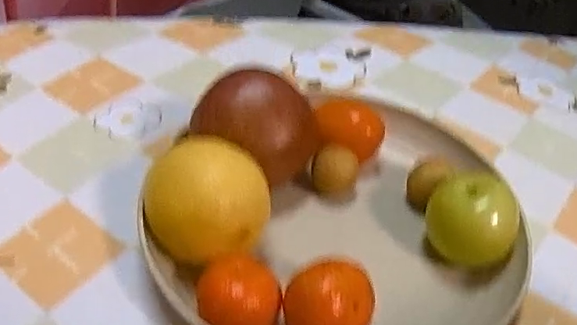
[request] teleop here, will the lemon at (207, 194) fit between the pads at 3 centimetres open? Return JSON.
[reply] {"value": false}
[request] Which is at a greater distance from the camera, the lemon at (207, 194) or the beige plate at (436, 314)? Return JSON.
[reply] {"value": "beige plate"}
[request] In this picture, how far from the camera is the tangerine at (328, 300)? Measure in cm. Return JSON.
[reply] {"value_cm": 23.2}
